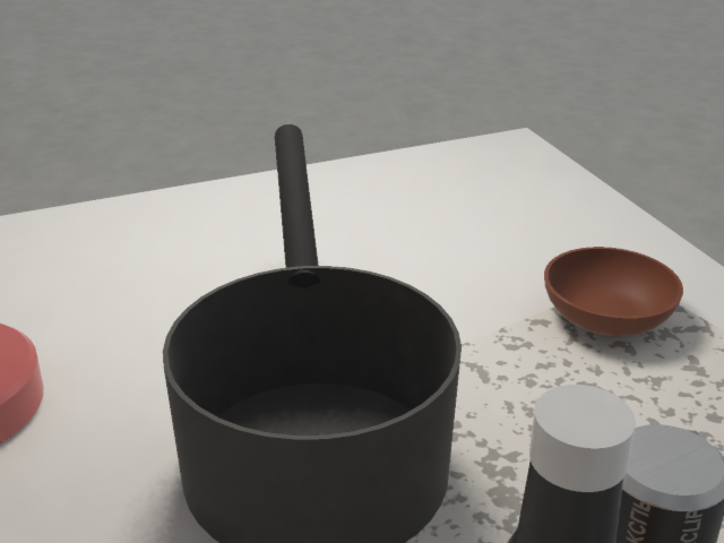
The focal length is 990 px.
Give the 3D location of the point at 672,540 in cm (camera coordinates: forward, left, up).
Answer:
(41.3, -13.0, -11.2)

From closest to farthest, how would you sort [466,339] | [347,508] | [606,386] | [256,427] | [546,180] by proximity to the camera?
[347,508] < [256,427] < [606,386] < [466,339] < [546,180]

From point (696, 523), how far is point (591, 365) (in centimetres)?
30.0

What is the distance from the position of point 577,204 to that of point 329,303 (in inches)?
14.32

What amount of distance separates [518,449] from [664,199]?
2167mm

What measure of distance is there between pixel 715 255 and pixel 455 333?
6.550 ft

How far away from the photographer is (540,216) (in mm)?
902

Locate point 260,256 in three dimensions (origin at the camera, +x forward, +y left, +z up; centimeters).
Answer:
(83.8, 8.6, 1.3)

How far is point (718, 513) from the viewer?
413 millimetres

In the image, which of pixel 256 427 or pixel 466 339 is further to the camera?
pixel 466 339

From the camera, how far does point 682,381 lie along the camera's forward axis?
0.690 metres

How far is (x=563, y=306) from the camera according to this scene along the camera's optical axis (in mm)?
719

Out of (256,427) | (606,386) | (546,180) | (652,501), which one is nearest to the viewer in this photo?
(652,501)

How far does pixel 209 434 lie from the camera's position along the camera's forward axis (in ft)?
1.687

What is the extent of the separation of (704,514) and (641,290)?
38.2 centimetres

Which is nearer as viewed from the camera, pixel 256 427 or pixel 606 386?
pixel 256 427

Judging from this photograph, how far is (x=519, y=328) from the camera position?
745mm

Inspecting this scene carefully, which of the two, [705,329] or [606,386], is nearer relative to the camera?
[606,386]

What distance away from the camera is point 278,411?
0.654 meters

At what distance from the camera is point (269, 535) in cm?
53.4

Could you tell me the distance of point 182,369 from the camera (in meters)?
0.593

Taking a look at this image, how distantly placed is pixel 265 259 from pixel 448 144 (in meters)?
0.297

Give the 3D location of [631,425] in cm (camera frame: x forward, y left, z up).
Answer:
(29.3, -8.0, -4.6)
